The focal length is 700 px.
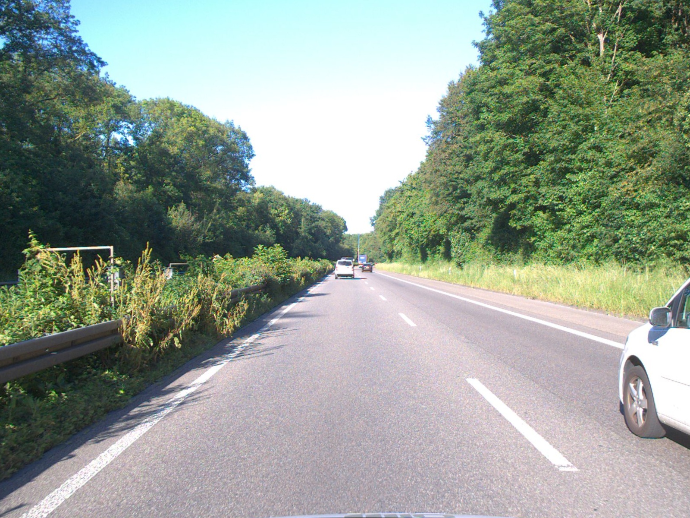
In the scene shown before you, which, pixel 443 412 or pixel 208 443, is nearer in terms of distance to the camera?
pixel 208 443

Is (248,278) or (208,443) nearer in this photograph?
(208,443)

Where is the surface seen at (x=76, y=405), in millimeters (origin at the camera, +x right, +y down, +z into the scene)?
(-2649, 1378, 6939)

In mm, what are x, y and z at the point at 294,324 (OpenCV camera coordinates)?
(-1285, 1606, 17865)

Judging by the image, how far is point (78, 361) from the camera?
7.55 meters

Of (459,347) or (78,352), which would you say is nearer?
(78,352)

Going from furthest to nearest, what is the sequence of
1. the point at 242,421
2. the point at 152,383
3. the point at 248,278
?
the point at 248,278 > the point at 152,383 > the point at 242,421

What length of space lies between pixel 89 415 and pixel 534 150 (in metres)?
41.2

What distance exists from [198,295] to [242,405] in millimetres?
4602

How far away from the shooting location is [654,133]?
28.3 metres

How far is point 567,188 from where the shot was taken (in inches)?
1436

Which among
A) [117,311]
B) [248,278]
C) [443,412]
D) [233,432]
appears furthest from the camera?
[248,278]

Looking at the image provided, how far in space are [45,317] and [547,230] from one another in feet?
118

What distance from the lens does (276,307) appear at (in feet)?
78.8

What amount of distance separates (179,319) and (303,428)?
5021 millimetres

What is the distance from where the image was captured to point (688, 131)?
2241 cm

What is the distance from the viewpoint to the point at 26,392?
21.5 feet

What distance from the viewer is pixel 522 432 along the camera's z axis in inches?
255

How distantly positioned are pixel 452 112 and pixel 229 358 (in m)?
60.3

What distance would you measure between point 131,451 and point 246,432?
1.11m

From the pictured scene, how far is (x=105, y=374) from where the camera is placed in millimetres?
8645

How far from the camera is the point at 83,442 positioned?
6.08m

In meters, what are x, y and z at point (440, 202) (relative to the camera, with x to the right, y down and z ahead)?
(9.25, -5.24, 67.47)
